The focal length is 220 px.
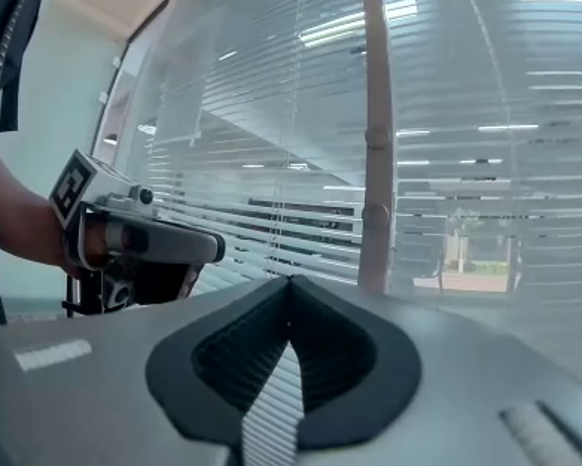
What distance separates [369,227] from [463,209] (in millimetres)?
113

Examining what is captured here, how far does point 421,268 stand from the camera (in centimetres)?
25.3

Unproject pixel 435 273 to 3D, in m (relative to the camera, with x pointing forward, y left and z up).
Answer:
(0.246, -0.167, -0.055)

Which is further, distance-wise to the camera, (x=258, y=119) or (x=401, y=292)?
(x=258, y=119)

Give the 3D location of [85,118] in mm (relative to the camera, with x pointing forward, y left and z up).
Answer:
(1173, 1549, 731)

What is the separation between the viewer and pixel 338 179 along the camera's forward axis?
0.32 meters

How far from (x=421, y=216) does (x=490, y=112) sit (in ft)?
0.52

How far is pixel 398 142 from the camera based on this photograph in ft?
0.85

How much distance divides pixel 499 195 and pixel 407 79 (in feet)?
0.64

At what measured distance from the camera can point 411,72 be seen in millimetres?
239

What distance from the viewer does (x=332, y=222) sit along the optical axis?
1.060 ft

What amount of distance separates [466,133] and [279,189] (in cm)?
29.5

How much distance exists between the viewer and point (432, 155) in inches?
9.36

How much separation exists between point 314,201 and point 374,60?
0.24m

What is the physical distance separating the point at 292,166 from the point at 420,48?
279 millimetres

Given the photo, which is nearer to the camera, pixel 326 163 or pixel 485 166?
pixel 485 166

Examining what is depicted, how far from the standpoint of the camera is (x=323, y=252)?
335 millimetres

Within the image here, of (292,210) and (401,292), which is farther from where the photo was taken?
(292,210)

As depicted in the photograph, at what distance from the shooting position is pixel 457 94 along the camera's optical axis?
0.689 ft

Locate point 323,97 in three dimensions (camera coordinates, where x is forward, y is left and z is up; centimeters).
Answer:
(32.5, -5.6, 22.2)

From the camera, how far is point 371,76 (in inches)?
10.08
